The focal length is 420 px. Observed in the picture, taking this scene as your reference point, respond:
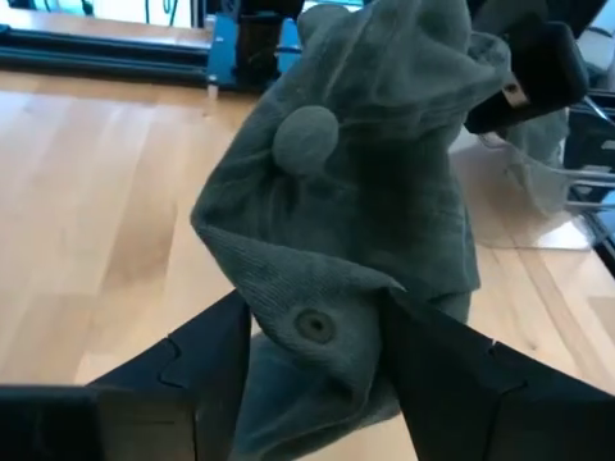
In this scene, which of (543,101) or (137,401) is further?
(543,101)

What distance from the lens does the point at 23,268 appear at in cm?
30.9

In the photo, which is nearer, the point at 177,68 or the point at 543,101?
the point at 543,101

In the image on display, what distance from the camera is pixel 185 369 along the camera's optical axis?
62 millimetres

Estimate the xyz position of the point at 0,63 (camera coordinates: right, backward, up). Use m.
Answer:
(-0.370, -0.474, 0.202)

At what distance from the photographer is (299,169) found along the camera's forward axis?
0.10 m

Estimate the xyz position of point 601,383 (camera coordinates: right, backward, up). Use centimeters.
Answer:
(22.8, -33.4, -11.9)

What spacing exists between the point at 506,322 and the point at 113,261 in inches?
13.01

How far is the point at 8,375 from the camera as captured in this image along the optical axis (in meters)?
0.26

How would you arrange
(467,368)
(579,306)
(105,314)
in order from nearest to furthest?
(467,368) < (105,314) < (579,306)

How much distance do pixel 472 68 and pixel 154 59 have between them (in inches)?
20.37

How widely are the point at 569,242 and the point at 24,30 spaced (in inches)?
27.20

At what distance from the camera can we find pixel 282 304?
0.09 meters

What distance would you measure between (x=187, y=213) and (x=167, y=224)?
0.90 inches

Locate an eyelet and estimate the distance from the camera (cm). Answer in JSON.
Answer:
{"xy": [313, 324], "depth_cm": 9.6}

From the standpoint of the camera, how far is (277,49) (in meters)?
0.51

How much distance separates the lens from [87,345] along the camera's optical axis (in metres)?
0.28

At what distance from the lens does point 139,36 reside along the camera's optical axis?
1.841 feet
